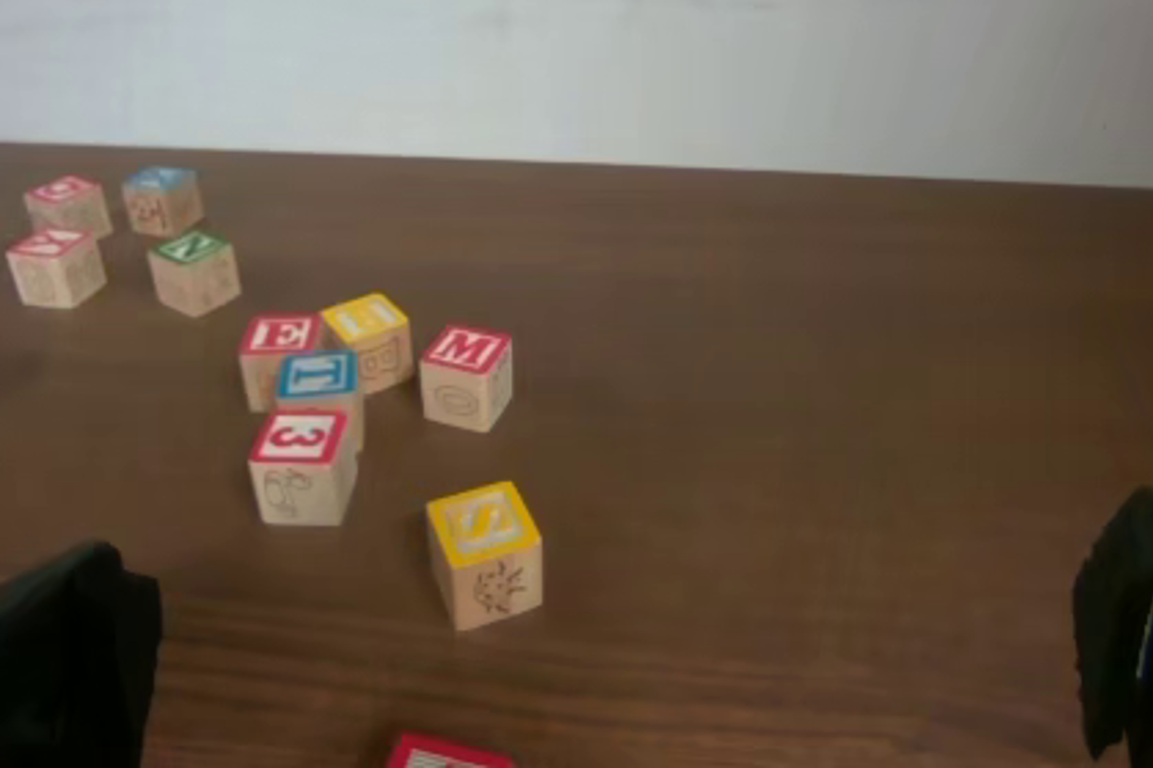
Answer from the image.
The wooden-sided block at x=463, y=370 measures 3.7 cm across.
